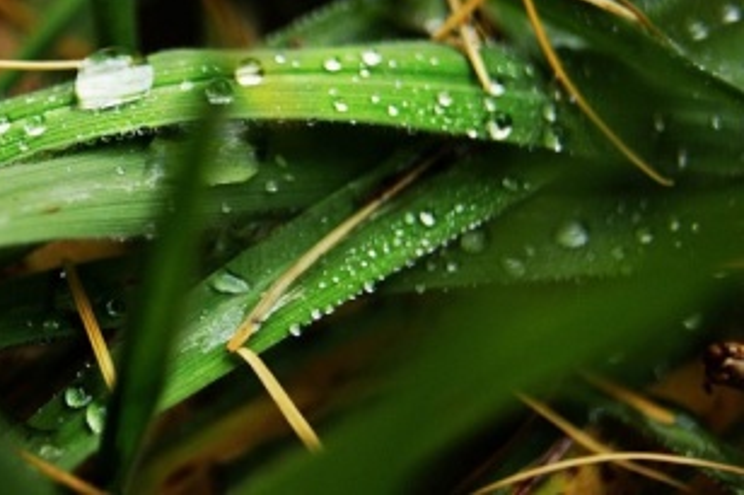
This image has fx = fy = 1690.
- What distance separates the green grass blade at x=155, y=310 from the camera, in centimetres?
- 10.5 centimeters.
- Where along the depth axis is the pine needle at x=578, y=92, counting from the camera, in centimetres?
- 13.5 centimeters.
